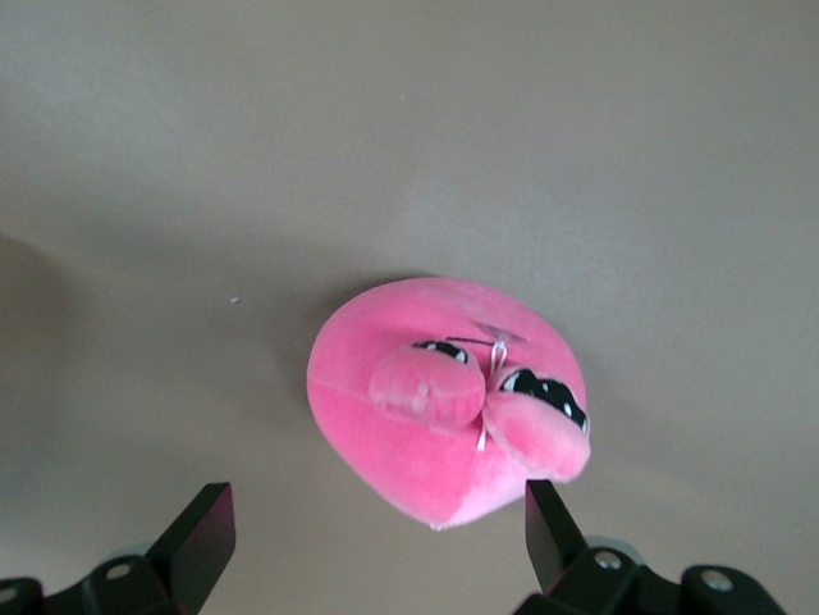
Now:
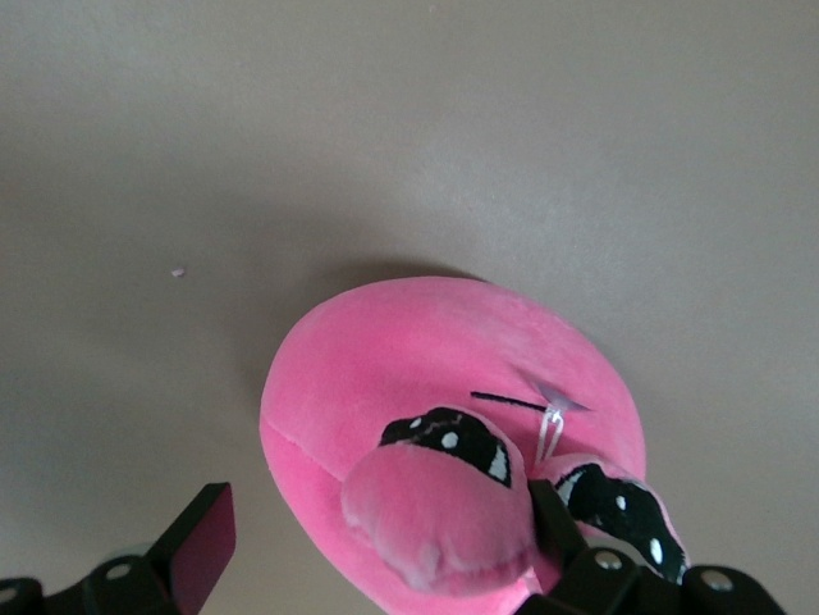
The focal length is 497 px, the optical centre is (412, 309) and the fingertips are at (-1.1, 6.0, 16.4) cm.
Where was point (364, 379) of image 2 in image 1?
[376, 337]
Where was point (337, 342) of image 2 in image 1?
[356, 319]
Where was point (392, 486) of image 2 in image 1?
[399, 364]
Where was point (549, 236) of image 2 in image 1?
[505, 246]
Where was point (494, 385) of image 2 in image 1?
[460, 332]
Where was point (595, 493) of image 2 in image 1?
[529, 383]
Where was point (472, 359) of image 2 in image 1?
[445, 318]
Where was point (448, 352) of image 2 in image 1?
[429, 316]
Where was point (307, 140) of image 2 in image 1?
[322, 196]
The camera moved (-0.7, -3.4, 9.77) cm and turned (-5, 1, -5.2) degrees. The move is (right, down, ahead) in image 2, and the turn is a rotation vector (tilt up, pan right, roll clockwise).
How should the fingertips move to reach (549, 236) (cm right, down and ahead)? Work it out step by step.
Same point in image 1: (505, 246)
Lens distortion: small
Corrected for the turn = (505, 246) rotated by (5, -1, 5.2) degrees = (505, 210)
Shift in x = 505 - 549 = -44 px
Pixels from centre = 505 - 412 = 93 px
Depth = (focal length · move right - pixels from centre · move ahead) / shift = (497 · (-0.7) - 93 · 9.77) / (-44) = (-347.9 - 908.61) / (-44) = -1256.51 / (-44) = 28.6 cm
Right of the camera = (x - centre x) · depth / focal length = (549 - 412) · 28.6 / 497 = 7.9 cm
Down from the camera = (y - centre y) · depth / focal length = (236 - 309) · 28.6 / 497 = -4.2 cm
From the fingertips = (right, down, depth) - fingertips = (7.9, -4.2, 28.6) - (-1.1, 6.0, 16.4) = (9.0, -10.2, 12.2) cm
Between the fingers? no
